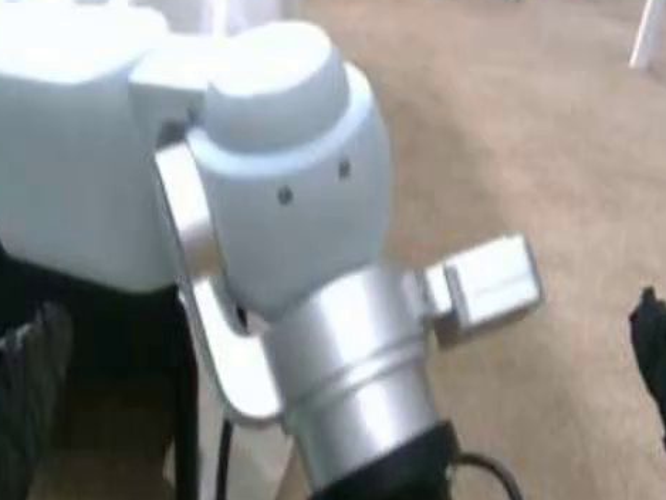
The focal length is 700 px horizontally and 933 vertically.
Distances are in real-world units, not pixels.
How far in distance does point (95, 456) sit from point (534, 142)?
137.0 cm

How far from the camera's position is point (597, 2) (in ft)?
11.182

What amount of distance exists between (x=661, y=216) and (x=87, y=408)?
1.277 meters

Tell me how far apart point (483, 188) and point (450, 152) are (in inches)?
6.67

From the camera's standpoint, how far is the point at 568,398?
1.053 metres

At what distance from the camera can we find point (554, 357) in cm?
112.7

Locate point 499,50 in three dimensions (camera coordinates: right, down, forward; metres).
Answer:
(0.578, -0.521, 2.526)

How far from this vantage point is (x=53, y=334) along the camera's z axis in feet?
0.372

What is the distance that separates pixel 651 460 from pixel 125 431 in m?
0.717

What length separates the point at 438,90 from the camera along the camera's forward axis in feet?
6.936

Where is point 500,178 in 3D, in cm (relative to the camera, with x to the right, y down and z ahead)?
(38.8, -12.2, 166.0)

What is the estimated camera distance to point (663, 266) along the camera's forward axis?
1411 millimetres

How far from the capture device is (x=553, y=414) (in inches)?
40.11

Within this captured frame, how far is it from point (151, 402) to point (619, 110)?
67.30 inches

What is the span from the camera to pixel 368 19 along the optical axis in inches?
105.98

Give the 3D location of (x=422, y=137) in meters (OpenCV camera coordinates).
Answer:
(0.224, -0.213, 1.814)

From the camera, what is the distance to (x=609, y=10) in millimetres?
3264

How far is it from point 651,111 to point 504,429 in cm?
148.8
